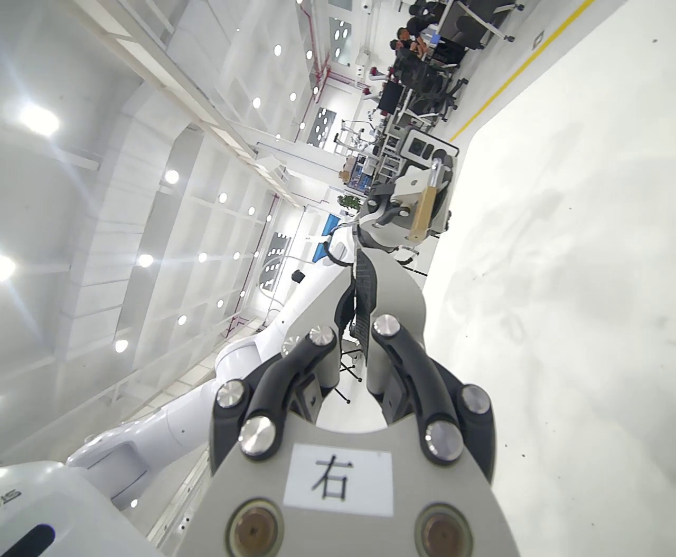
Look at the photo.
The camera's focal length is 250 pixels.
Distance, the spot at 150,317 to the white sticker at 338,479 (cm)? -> 500.1
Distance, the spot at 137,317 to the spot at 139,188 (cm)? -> 197.6
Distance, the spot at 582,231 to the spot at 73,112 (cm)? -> 377.9
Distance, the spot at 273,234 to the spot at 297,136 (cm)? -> 243.8
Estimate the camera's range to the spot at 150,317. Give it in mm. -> 3977
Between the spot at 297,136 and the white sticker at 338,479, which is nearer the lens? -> white sticker at 338,479
